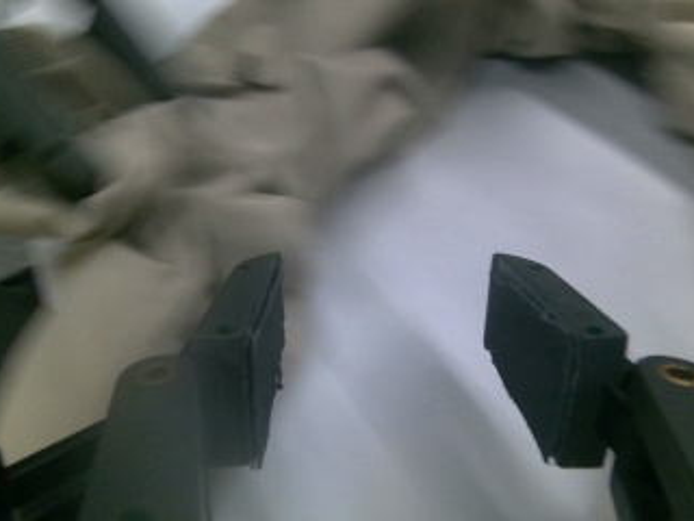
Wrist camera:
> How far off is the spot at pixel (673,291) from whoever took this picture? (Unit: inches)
5
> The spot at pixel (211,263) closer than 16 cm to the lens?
Yes
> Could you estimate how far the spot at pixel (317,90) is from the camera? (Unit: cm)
14
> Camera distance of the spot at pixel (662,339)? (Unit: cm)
13
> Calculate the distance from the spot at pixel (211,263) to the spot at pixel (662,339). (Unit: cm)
12
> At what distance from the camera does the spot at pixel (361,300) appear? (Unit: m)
0.14
